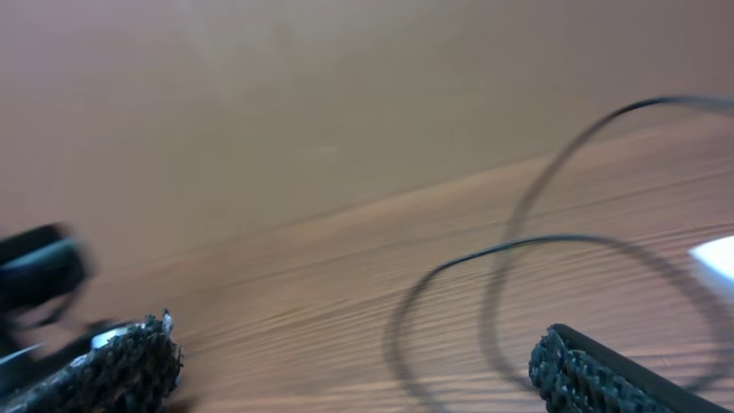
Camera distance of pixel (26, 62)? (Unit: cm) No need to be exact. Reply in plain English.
64 cm.

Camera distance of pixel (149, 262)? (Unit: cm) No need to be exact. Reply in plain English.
79 cm.

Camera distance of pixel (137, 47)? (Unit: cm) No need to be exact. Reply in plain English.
60 cm.

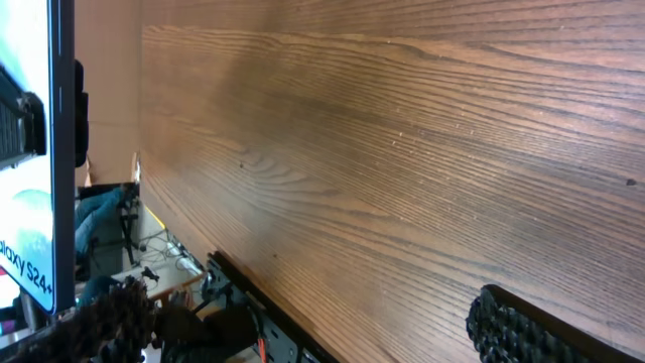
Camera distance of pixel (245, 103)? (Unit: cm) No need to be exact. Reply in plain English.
48 cm.

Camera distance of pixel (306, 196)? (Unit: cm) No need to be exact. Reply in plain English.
40 cm.

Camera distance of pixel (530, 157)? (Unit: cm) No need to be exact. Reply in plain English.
24 cm.

